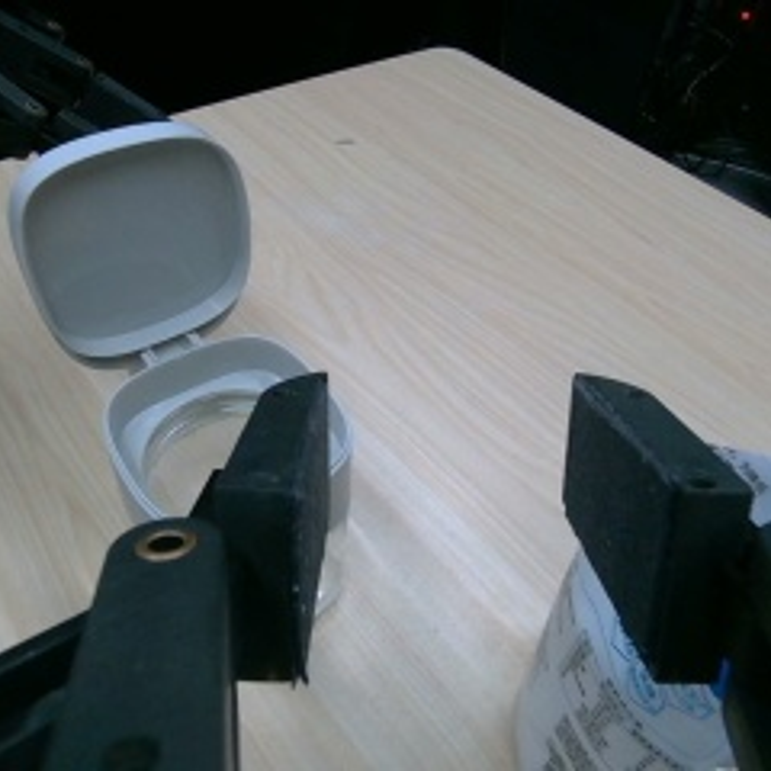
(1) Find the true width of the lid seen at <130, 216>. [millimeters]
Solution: 73
